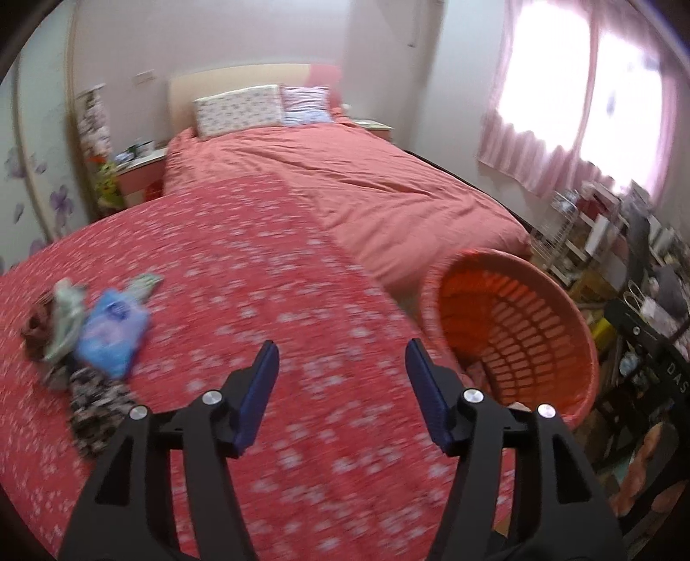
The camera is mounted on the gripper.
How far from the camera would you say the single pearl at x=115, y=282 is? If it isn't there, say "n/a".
n/a
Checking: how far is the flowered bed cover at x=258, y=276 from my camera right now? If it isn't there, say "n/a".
Around 257 millimeters
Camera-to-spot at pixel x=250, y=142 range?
Around 1425 millimeters
